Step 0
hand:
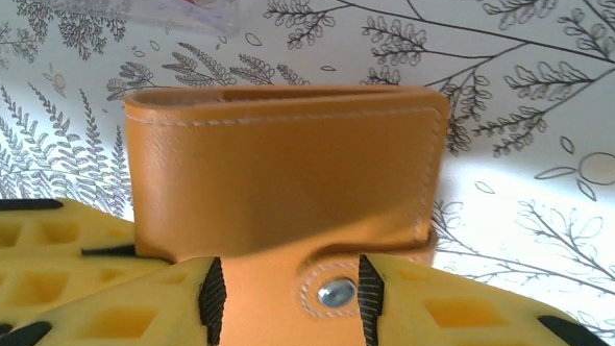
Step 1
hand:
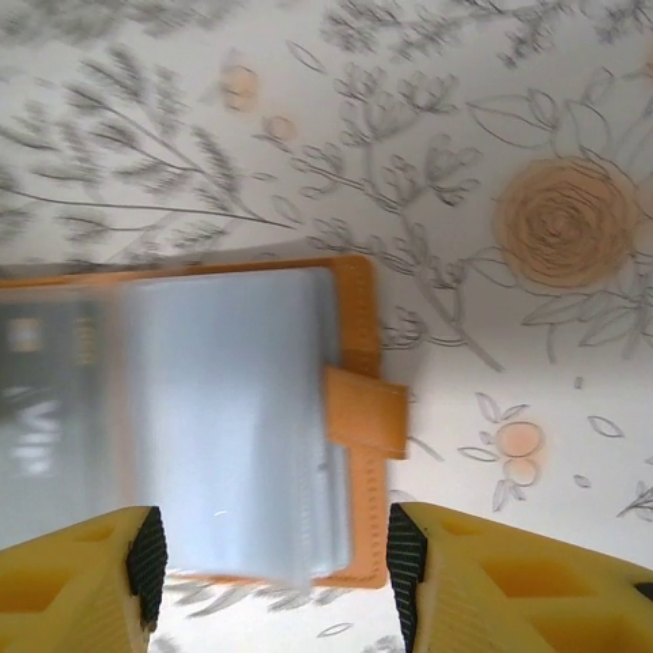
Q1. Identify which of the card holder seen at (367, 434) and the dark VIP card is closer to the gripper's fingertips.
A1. The card holder.

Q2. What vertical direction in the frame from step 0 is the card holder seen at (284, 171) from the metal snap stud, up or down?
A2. Up.

